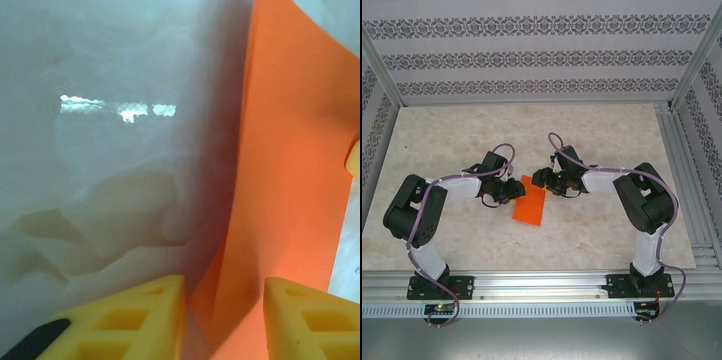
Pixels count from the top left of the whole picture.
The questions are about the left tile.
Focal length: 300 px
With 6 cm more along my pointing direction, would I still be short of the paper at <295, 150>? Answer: no
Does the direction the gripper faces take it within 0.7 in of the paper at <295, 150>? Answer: no
